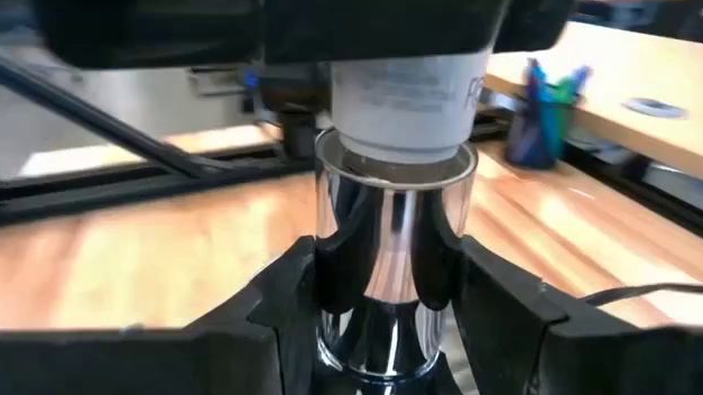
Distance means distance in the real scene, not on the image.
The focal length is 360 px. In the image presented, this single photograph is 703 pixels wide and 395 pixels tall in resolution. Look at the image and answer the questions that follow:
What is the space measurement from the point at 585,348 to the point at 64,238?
1.650 ft

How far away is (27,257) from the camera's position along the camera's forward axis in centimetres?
38.0

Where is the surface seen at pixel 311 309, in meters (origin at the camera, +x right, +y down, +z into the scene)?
(-0.009, 0.026, 0.084)

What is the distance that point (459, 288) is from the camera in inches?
3.61

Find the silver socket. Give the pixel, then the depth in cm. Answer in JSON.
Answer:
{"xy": [387, 248], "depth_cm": 8.1}

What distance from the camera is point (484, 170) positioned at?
538 millimetres

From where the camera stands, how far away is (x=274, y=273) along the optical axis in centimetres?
8.0

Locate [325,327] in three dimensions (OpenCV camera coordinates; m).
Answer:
(-0.007, 0.035, 0.099)

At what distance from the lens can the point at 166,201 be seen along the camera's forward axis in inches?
18.37

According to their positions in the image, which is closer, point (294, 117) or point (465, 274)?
point (465, 274)

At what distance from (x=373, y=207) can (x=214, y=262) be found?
336 millimetres

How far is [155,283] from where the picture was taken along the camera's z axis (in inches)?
13.78

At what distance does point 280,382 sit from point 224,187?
18.08 inches

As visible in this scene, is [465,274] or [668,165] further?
[668,165]

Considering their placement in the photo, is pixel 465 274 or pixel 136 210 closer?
pixel 465 274

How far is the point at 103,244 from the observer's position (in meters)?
0.399

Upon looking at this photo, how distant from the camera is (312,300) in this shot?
0.085 meters

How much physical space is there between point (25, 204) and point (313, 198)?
1.115 feet
